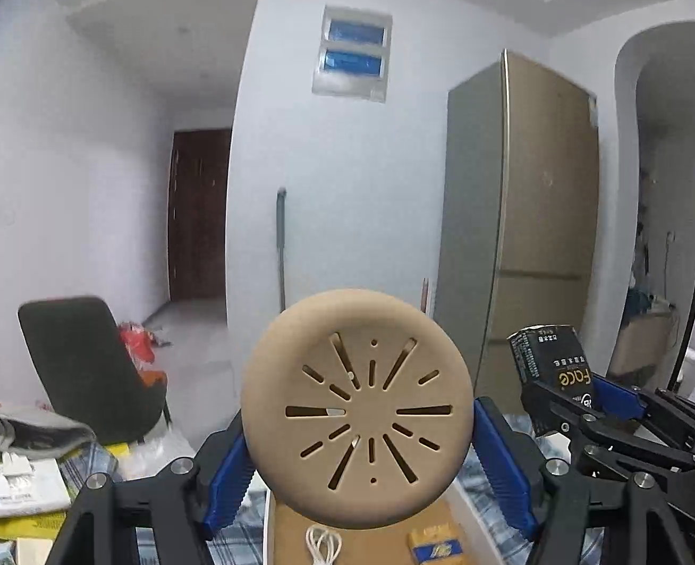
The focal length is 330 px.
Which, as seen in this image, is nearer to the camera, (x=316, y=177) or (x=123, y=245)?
(x=316, y=177)

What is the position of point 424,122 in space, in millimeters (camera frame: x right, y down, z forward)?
(336, -735, 1331)

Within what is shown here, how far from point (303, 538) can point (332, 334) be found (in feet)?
1.118

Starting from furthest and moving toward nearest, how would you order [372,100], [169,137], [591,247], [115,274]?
[169,137]
[115,274]
[372,100]
[591,247]

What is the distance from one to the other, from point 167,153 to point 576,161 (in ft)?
12.999

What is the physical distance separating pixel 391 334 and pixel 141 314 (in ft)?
11.508

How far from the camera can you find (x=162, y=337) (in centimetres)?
269.9

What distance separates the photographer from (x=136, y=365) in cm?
175.7

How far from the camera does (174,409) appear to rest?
1.672 meters

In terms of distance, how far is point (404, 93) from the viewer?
1.288 m

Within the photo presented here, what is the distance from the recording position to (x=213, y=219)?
3.654 meters

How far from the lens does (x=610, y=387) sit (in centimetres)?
14.1

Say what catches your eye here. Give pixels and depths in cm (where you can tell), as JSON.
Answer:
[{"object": "round tan slotted disc", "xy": [356, 406], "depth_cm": 9.3}, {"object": "dark chair", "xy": [82, 363]}, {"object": "tissue pack", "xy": [552, 369], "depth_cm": 14.9}, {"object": "blue plaid cloth", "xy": [231, 555], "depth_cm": 23.8}, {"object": "open cardboard box", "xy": [284, 539], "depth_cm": 28.4}]

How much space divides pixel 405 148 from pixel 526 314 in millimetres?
862

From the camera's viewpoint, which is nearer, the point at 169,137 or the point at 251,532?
the point at 251,532

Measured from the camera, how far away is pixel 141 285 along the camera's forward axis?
2.874 m

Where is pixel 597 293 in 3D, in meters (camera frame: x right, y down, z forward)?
(1.209, 0.021, 1.249)

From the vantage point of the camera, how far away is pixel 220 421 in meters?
1.627
